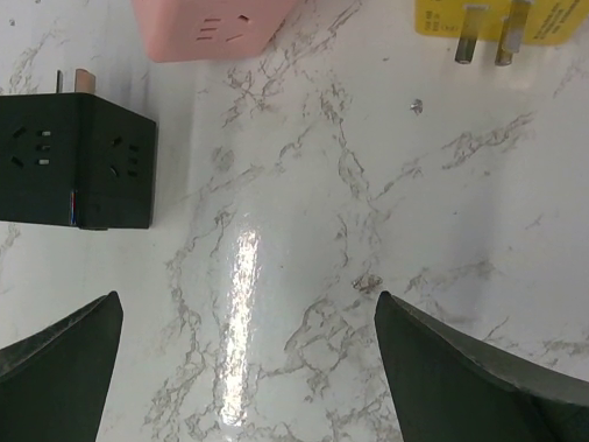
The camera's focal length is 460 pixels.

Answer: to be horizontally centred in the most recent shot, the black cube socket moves right.
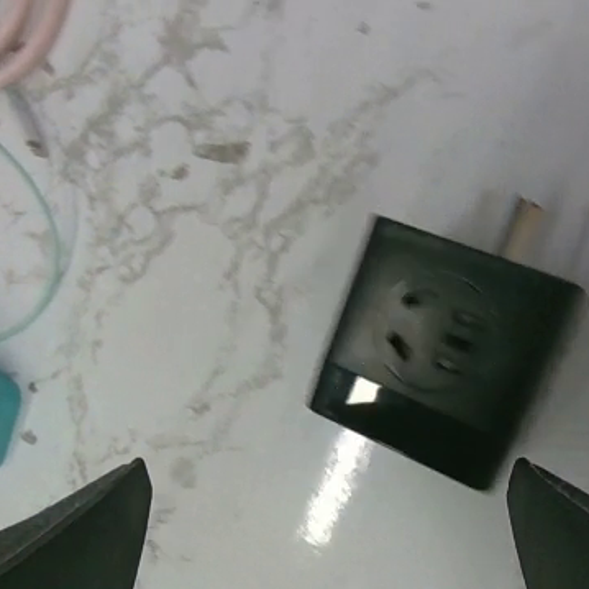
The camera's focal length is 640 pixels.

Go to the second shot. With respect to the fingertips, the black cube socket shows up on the right side of the frame.
